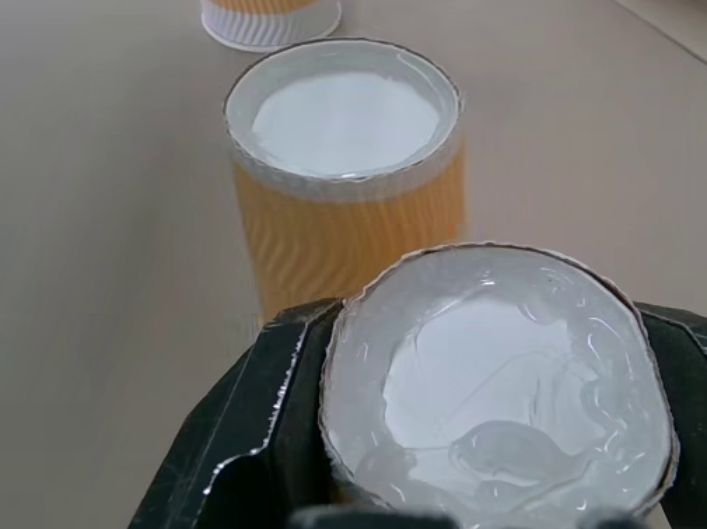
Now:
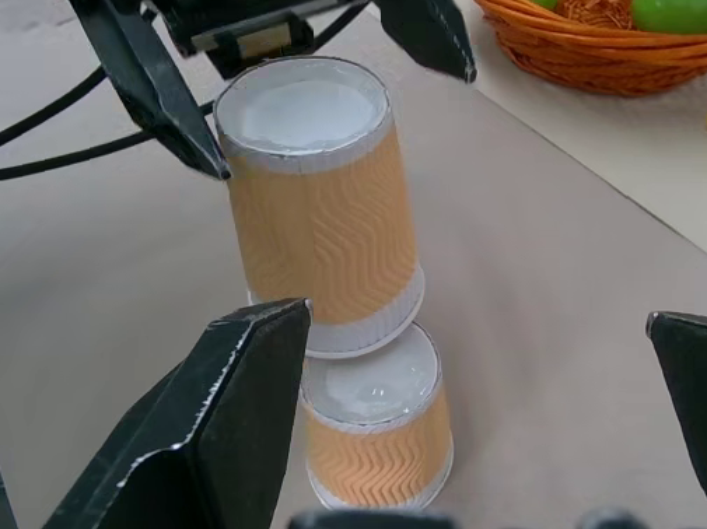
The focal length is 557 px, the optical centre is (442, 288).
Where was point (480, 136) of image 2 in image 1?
[600, 42]
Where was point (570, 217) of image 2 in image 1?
out of view
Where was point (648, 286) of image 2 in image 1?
out of view
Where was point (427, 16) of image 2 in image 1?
moved
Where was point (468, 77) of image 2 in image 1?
moved
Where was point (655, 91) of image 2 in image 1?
out of view
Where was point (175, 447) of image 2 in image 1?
on the gripper
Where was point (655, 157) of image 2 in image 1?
out of view
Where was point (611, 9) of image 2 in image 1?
out of view
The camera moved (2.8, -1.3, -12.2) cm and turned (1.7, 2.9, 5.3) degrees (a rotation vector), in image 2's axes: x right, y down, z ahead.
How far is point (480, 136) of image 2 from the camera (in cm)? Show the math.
Match in image 1: (600, 42)
Lens distortion: small
With the camera's turn undone = (600, 42) rotated by (-1.7, -2.9, -5.3) degrees = (546, 52)
Shift in y = 52 - 136 = -84 px
Pixels from centre = 52 - 288 = -236 px
Depth = (focal length * move down - pixels from centre * move ahead) / shift = (557 * (-1.3) - (-236) * (-12.2)) / (-84) = (-724.1 - 2879.2) / (-84) = -3603.3 / (-84) = 42.9 cm
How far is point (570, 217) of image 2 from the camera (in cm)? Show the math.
Match in image 1: out of view, so can't triangulate
Depth: about 37.8 cm
